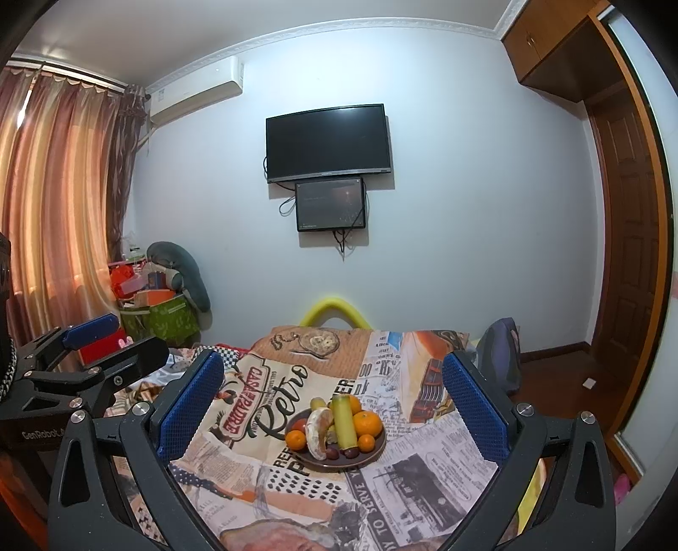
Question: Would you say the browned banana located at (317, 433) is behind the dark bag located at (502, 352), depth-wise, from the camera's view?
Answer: no

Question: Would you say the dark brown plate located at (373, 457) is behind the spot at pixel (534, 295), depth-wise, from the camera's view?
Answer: no

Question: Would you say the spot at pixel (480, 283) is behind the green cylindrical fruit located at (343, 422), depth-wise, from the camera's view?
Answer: yes

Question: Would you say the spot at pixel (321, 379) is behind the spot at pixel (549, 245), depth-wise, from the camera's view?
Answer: no

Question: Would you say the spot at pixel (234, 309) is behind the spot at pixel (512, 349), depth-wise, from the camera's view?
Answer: yes

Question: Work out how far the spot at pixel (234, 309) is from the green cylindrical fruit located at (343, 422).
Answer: 1.5 m

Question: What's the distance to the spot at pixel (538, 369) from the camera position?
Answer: 1.4 m

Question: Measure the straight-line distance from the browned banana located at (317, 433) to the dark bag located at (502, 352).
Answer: 1.3 m

